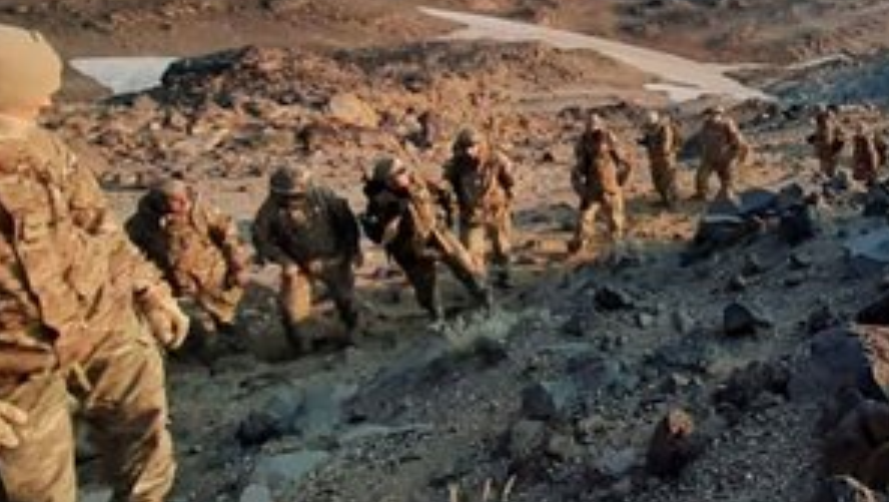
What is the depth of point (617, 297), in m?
8.55
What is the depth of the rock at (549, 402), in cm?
635.4
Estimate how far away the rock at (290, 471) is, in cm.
640.8
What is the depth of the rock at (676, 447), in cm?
526.6
